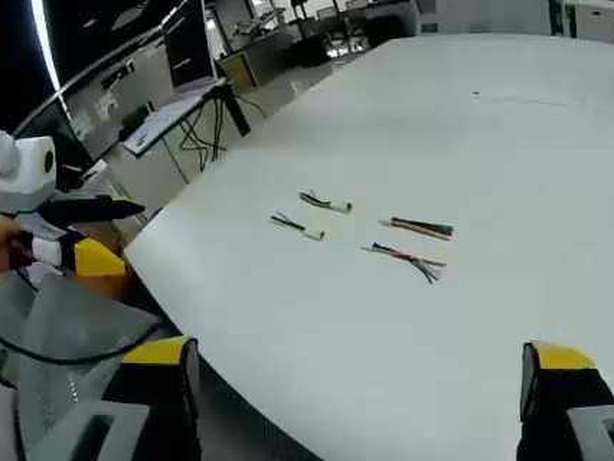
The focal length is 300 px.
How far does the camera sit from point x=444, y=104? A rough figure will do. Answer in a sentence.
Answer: Seen from the camera, point x=444, y=104 lies at a depth of 47 cm.
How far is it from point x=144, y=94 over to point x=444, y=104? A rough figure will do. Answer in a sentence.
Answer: The 3D distance between point x=144, y=94 and point x=444, y=104 comes to 547 cm.
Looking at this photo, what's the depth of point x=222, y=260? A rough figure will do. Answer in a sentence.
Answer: From the lens, point x=222, y=260 is about 40 cm away.
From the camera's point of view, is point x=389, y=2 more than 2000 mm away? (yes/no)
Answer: yes
